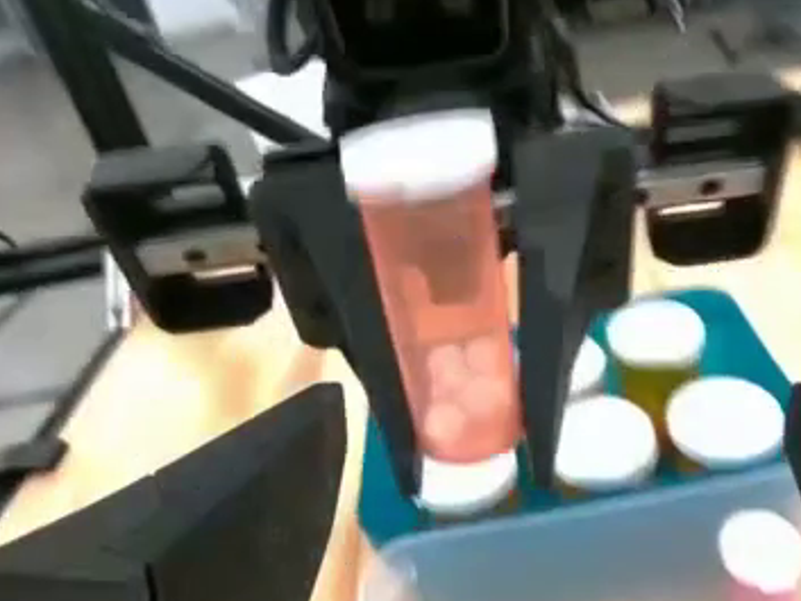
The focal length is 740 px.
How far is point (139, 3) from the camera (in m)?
4.836
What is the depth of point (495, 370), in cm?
13.8
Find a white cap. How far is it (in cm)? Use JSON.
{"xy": [724, 413], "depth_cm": 29.6}
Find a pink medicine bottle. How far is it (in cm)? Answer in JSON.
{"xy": [416, 159], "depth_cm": 11.7}
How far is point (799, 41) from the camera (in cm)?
322.6
